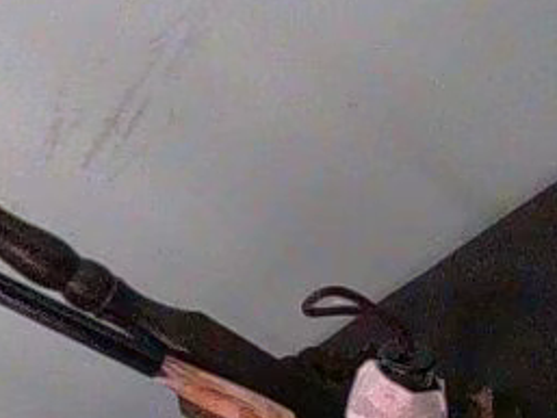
distant one of the surface at <241, 347>, the surface at <61, 20> - the surface at <61, 20>
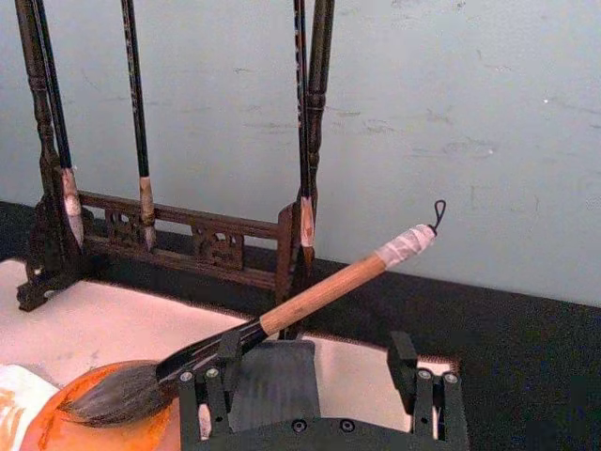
distant one of the surface at <523, 15>, the surface at <351, 255> - the surface at <351, 255>
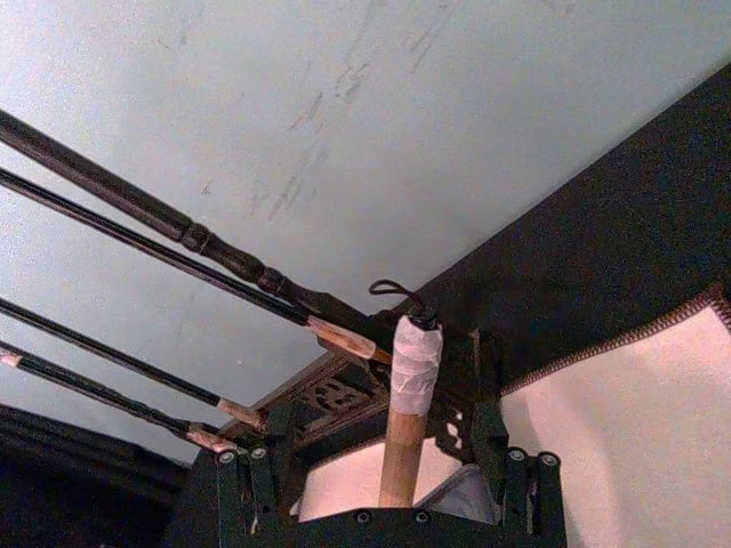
distant one of the surface at <43, 227>, the surface at <238, 272> - the surface at <43, 227>
